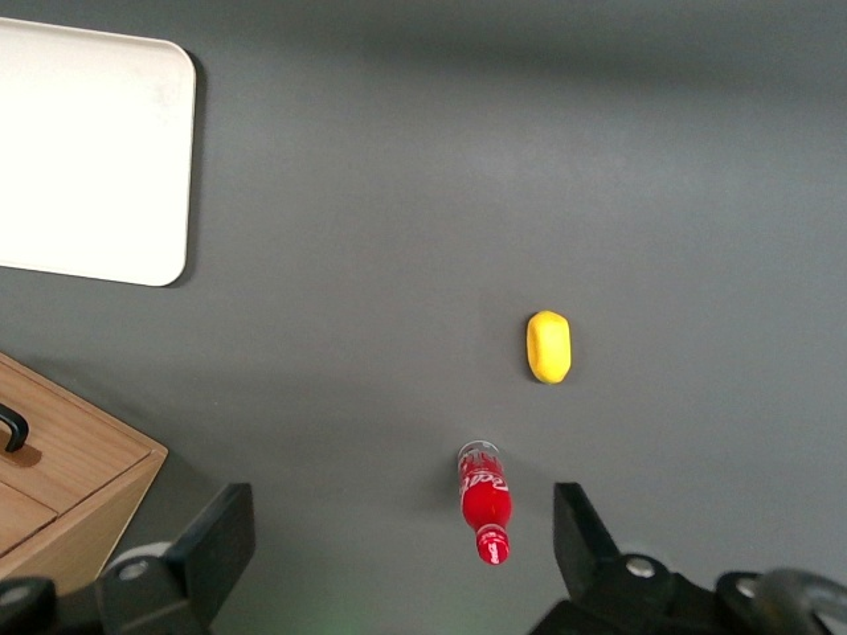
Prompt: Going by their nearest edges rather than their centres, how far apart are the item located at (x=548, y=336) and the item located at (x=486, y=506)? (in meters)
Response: 0.097 m.

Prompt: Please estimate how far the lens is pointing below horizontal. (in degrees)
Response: 81 degrees.

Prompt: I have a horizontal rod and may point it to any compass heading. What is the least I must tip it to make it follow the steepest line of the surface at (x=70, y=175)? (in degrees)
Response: 0 degrees.

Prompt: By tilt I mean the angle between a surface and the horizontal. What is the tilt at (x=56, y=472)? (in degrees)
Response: 88 degrees.

